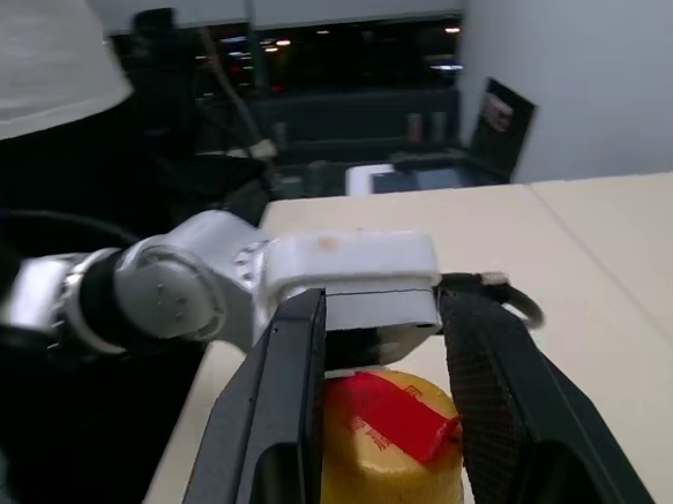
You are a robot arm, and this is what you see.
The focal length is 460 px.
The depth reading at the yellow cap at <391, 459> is 8.8 cm.
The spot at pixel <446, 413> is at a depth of 9.5 cm.
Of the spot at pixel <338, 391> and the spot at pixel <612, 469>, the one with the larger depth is the spot at pixel <338, 391>.
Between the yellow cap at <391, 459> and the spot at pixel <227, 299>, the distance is 15.5 cm.
